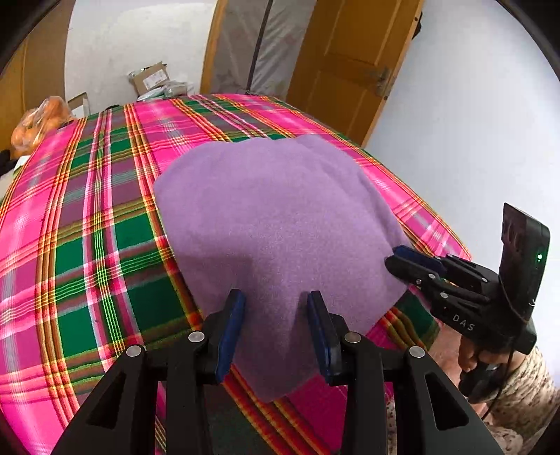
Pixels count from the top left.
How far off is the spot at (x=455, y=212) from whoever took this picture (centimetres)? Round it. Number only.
92
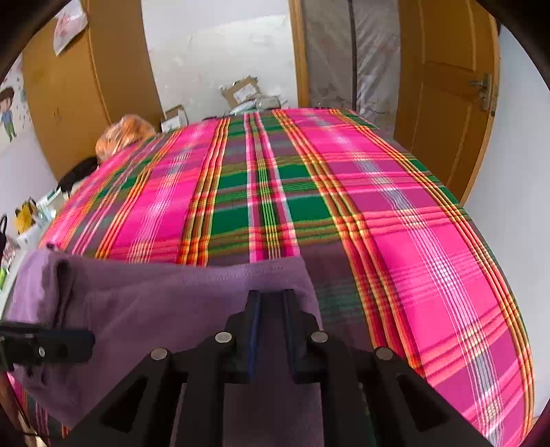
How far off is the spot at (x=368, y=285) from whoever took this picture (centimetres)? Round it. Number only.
14
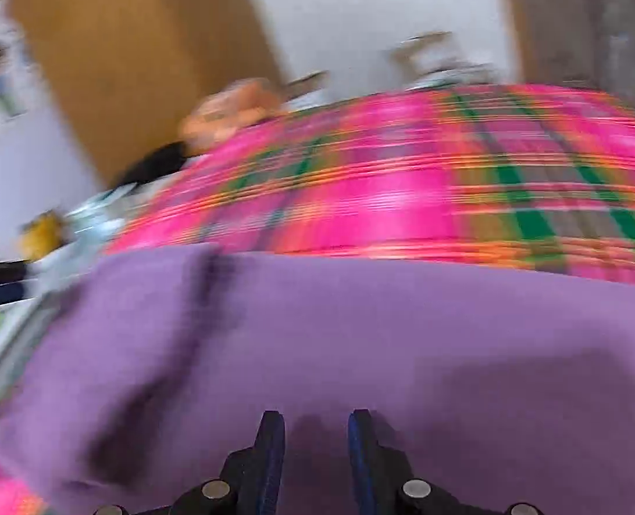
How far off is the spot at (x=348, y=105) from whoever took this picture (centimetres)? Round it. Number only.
61
